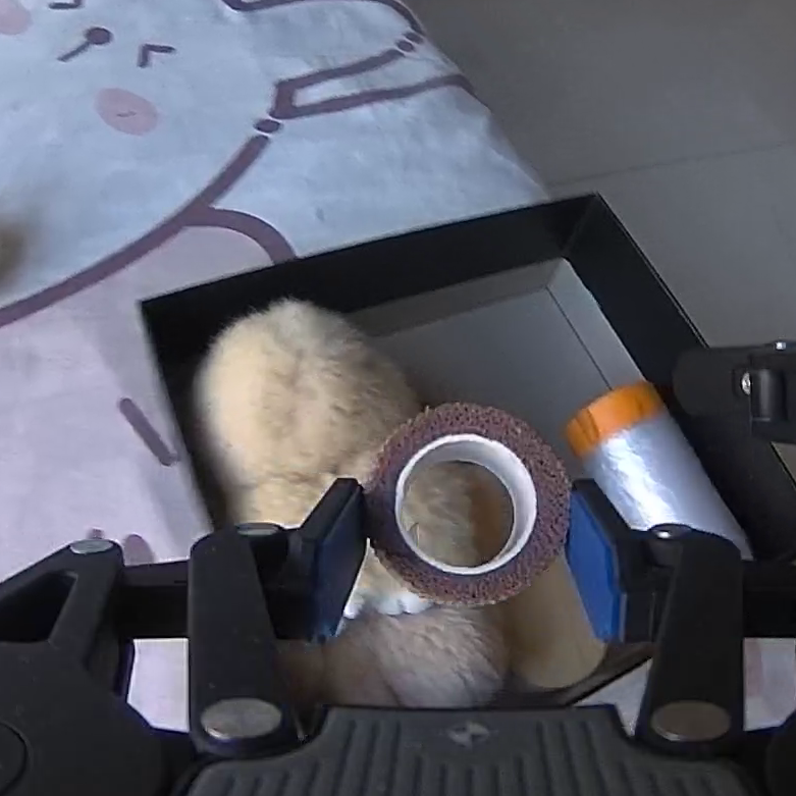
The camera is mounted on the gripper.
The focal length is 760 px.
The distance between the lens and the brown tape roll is 13.5 centimetres.
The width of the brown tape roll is 3.6 centimetres.
